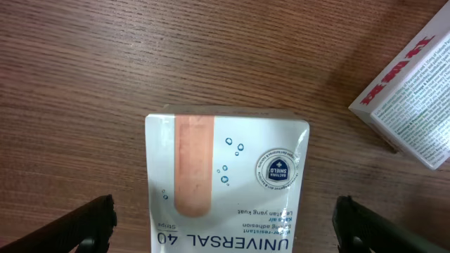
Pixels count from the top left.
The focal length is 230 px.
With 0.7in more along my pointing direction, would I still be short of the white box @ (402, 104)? Yes.
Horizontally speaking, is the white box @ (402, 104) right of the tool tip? Yes.
